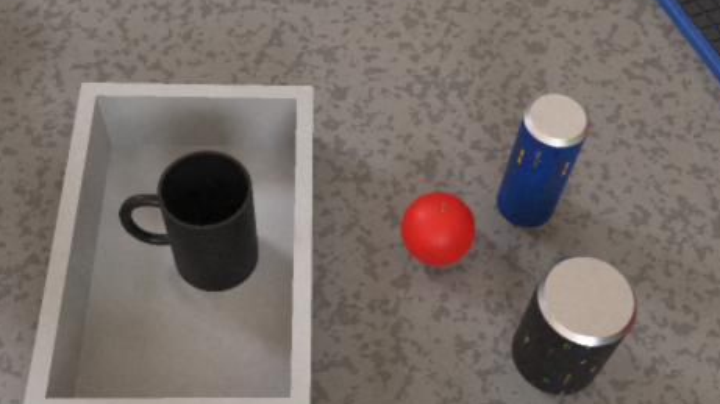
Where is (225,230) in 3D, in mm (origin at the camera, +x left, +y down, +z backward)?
(102, 21, -687)

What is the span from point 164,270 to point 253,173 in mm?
124

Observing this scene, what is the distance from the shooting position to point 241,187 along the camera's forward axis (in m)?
0.737

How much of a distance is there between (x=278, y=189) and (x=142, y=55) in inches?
8.34

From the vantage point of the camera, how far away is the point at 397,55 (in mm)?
920

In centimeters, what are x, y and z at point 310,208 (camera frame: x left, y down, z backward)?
(4.0, 0.5, -72.9)

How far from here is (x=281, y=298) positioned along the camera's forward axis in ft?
2.508

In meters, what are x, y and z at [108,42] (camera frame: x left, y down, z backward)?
(0.252, -0.159, -0.911)

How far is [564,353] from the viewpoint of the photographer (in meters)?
0.663

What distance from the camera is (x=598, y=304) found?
655mm

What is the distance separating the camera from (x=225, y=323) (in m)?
0.750

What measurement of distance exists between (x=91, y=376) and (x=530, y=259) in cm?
38.4

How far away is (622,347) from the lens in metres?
0.758

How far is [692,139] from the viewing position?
0.880 metres

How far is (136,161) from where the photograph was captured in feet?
2.731
